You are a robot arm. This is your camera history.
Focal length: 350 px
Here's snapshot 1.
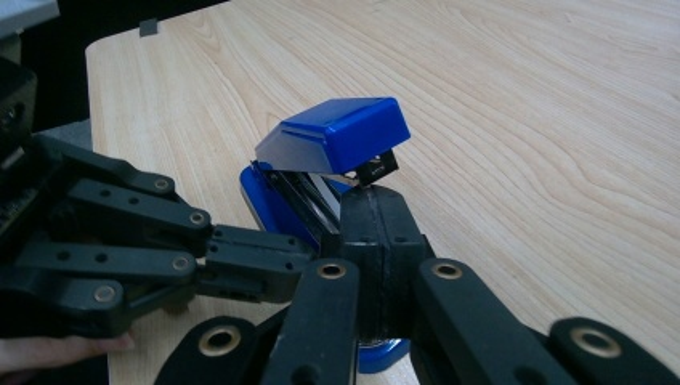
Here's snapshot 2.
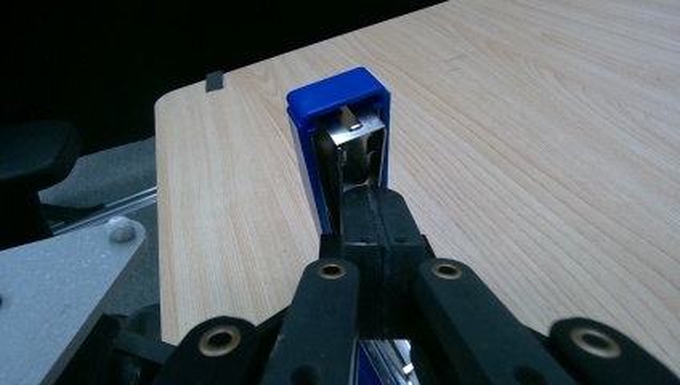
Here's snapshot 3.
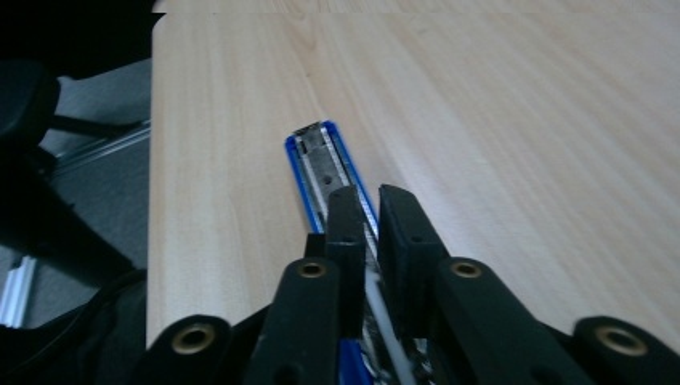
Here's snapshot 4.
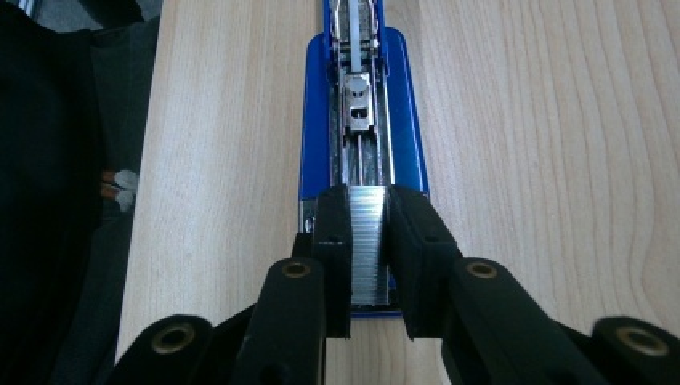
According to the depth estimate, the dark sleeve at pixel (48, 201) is 0.213 m from the camera.
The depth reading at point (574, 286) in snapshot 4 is 0.144 m.
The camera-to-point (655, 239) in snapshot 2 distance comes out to 0.187 m.
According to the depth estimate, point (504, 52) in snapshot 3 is 0.202 m from the camera.
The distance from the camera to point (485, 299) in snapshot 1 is 0.061 m.
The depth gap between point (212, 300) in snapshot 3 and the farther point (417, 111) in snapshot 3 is 0.030 m.
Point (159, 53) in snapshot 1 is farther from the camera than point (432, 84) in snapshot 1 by 0.097 m.
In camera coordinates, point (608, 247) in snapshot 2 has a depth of 0.188 m.
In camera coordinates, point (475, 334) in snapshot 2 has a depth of 0.054 m.
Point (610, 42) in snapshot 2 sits 0.337 m from the camera.
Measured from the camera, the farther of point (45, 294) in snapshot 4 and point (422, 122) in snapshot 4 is point (45, 294) in snapshot 4.
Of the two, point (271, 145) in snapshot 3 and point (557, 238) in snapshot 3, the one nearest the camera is point (557, 238) in snapshot 3.
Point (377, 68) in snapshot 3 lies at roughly 0.221 m from the camera.
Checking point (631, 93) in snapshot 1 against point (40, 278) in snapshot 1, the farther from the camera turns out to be point (631, 93) in snapshot 1.
